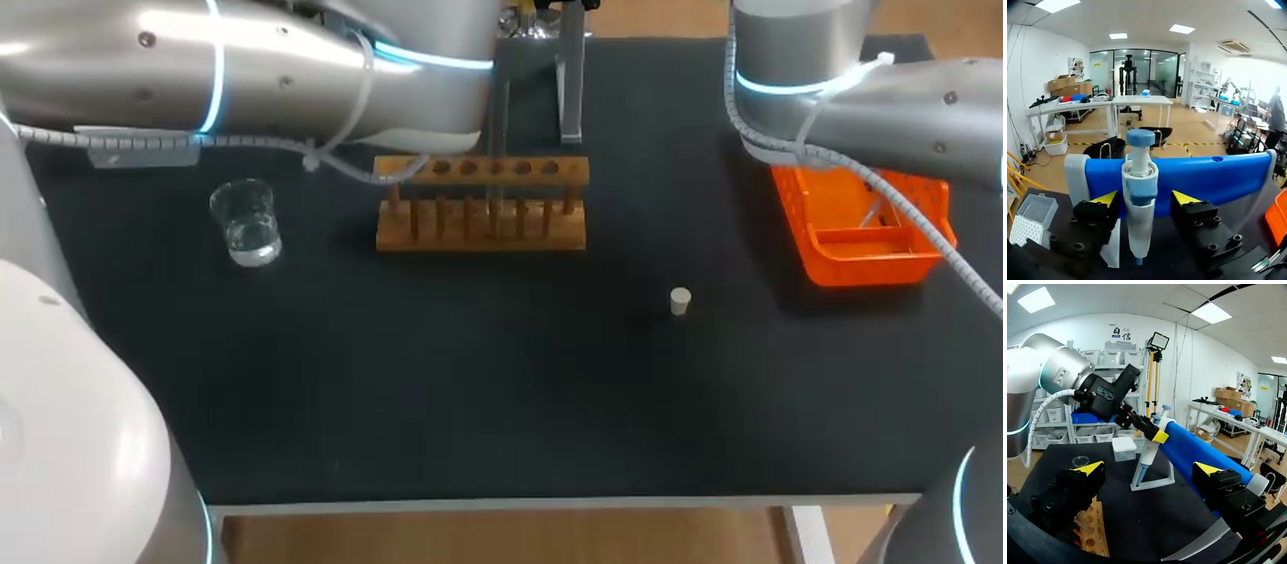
Please report the distance between the lens and the spot at pixel (1145, 107). (Unit: metres) Roughly is fine.
Answer:
4.0
Compare the depth of the spot at pixel (1172, 107) and the spot at pixel (1070, 112). Which is farther?
Answer:
spot at pixel (1172, 107)
What's the straight distance from the spot at pixel (1070, 112) over to the spot at pixel (1234, 63)? (Unit: metres) Roughly is fine.
Answer:
6.1
what depth is the spot at pixel (1099, 112) at
(Unit: metres) Roughly is fine.
Answer:
3.4
Give an estimate of the distance between the spot at pixel (1064, 221) and the spot at pixel (1172, 107). (Unit: metres) Roughly is fine.
Answer:
4.3
For my depth test, please say which of the spot at pixel (1064, 221) and the spot at pixel (1234, 63) is the farther object.
Answer:
spot at pixel (1234, 63)
